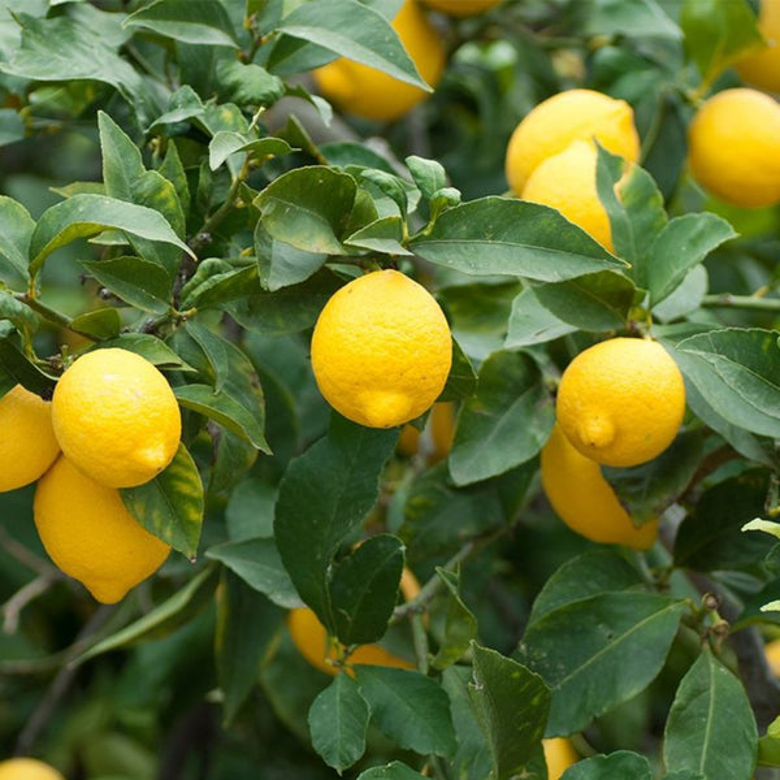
Operator: How far is the dark green leaf at <508, 710> from where the picture was taken? Reply in plain English.
Robot: That's 37.1in.
Operator: Estimate depth: the lemon in shade at <381, 350>. Reply in plain English.
Robot: Roughly 35.1in from the viewpoint.
Operator: How far is the dark green leaf at <508, 710> from the green leaf at <511, 243>? Reply in plain English.
Robot: Best guess: 8.6in.
Operator: Any idea how far the spot at pixel <12, 117> is from the lemon in shade at <381, 350>? Reply in plain English.
Robot: Straight line: 14.1in.
Operator: Is the spot at pixel <12, 117> or the green leaf at <511, 243> the nearer one? Reply in plain English.
Robot: The green leaf at <511, 243> is nearer the lens.
Operator: How far does the spot at pixel <739, 531> lie from the point of view of this shot? Reply in plain English.
Robot: About 42.8in from the camera.
Operator: How far away does the spot at pixel <230, 584> sit from the point where this was shot? Reply in plain English.
Robot: Maybe 46.8in.
Operator: How far away from the viewer does the spot at pixel <550, 219> sit? Reply in plain English.
Robot: I'd say 36.2in.
